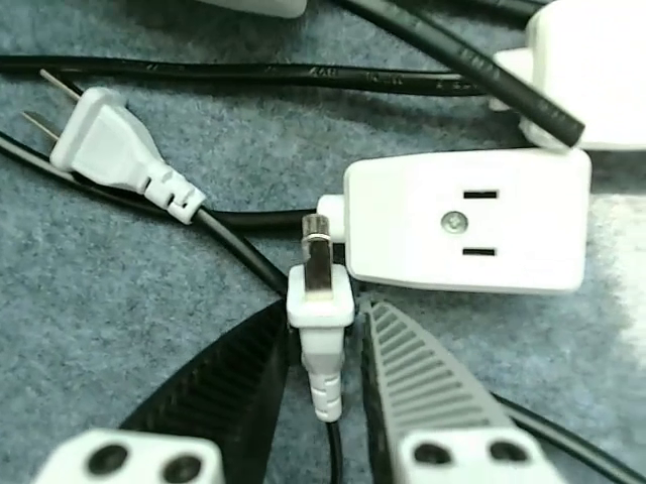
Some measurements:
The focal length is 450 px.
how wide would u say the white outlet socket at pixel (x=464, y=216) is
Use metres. 0.030 m.
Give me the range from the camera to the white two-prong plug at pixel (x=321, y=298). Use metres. 0.109 m.
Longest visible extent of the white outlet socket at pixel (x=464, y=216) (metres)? 0.054 m.
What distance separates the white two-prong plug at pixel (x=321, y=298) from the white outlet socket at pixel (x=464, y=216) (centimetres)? 3.8 cm.
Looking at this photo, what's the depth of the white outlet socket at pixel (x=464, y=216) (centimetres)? 9.8 cm.
